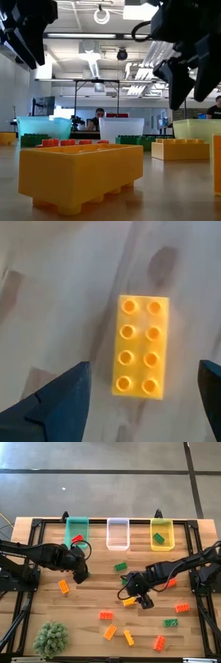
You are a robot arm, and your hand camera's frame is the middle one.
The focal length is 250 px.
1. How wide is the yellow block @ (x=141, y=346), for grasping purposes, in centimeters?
about 3.2 centimeters
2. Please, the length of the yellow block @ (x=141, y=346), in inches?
about 2.5 inches
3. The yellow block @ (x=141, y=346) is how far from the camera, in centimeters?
about 16.0 centimeters
